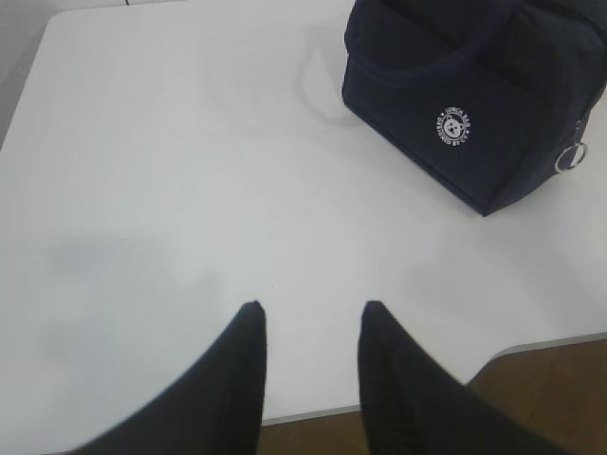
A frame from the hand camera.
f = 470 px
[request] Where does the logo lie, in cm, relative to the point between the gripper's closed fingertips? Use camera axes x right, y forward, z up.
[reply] [12.9, 29.4, 11.1]
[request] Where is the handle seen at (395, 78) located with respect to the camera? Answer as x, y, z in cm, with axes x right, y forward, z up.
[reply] [7.3, 37.7, 10.8]
